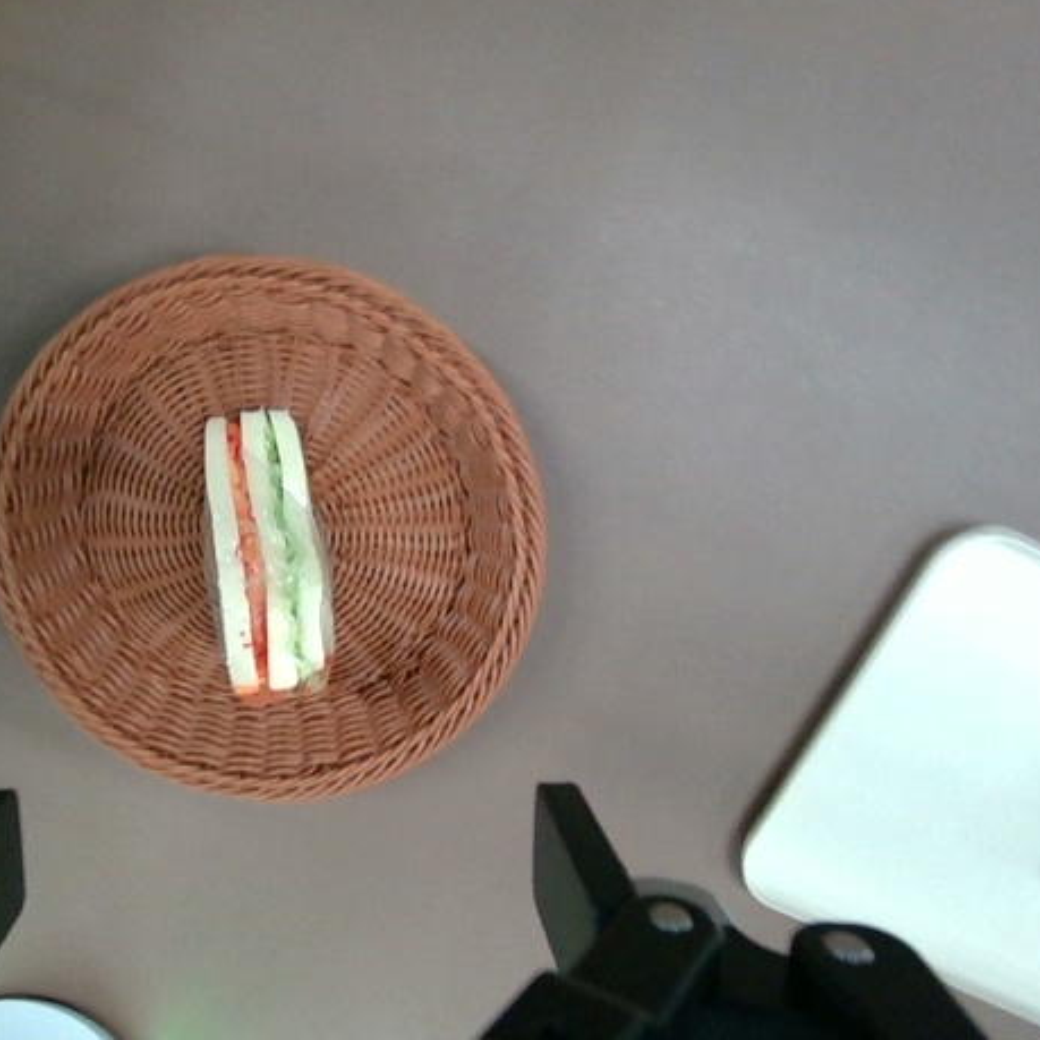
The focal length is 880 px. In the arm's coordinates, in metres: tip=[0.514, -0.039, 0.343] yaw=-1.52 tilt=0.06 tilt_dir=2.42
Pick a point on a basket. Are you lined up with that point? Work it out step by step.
Basket: at (422, 474)
Where the gripper would land: (392, 478)
Gap right in the image: about 0.017 m
Gap up in the image: about 0.002 m
Image right, in the arm's axes = (cos(yaw), sin(yaw)) = (cos(-1.52), sin(-1.52)) = (0.051, -0.999)
Image up, in the arm's axes = (-sin(yaw), cos(yaw)) = (0.999, 0.051)
Move = gap right * image right + gap up * image up = 0.017 * (0.051, -0.999) + 0.002 * (0.999, 0.051) = (0.003, -0.017) m
Target = tip + move = (0.514, -0.039) + (0.003, -0.017) = (0.517, -0.056) m
Length of the move = sqrt(0.003^2 + (-0.017)^2) = 0.017 m
Lined up (within 0.02 m)? 0.017 < 0.02, so yes
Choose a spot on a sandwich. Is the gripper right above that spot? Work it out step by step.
Sandwich: at (277, 626)
Where the gripper would land: (392, 478)
Gap right in the image: about -0.050 m
Gap up in the image: about -0.054 m
Image right, in the arm's axes = (cos(yaw), sin(yaw)) = (cos(-1.52), sin(-1.52)) = (0.051, -0.999)
Image up, in the arm's axes = (-sin(yaw), cos(yaw)) = (0.999, 0.051)
Move = gap right * image right + gap up * image up = -0.050 * (0.051, -0.999) + (-0.054) * (0.999, 0.051) = (-0.056, 0.047) m
Target = tip + move = (0.514, -0.039) + (-0.056, 0.047) = (0.458, 0.008) m
Length of the move = sqrt((-0.056)^2 + 0.047^2) = 0.073 m
Lined up (within 0.02 m)? 0.073 >= 0.02, so no
